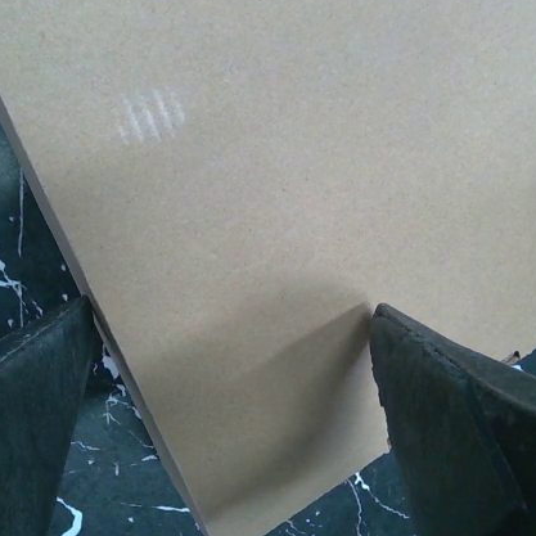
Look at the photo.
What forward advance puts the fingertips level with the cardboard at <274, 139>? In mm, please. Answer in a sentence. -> The along-axis distance from the fingertips to the cardboard at <274, 139> works out to 28 millimetres.
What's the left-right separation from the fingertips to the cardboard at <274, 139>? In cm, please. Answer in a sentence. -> The off-center distance of the cardboard at <274, 139> from the gripper centerline is 1.2 centimetres to the right.
